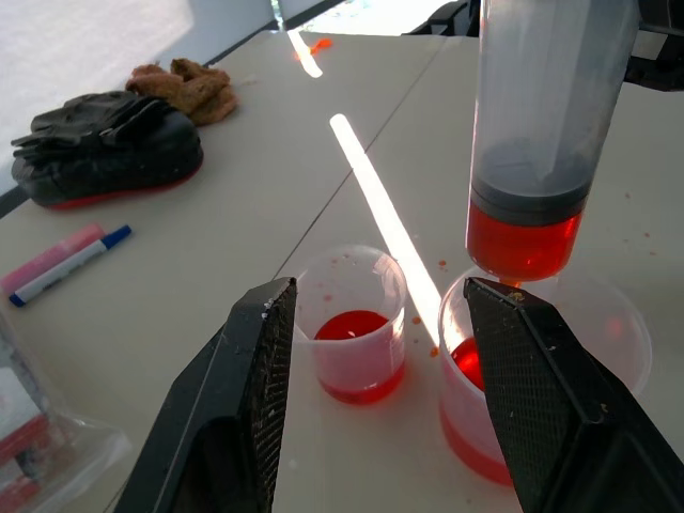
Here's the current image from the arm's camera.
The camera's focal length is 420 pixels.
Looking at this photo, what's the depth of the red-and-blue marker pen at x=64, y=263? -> The camera is 43 cm from the red-and-blue marker pen at x=64, y=263.
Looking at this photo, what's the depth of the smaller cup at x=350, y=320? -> The camera is 31 cm from the smaller cup at x=350, y=320.
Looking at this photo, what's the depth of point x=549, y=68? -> The camera is 11 cm from point x=549, y=68.
